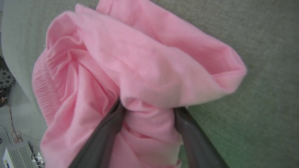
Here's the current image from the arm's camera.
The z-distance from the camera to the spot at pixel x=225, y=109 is 86 millimeters.
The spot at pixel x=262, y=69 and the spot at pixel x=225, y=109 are 37 millimeters apart.
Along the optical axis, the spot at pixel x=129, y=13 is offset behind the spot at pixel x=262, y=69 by 37 millimeters.
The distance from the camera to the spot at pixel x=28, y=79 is 225 millimeters.
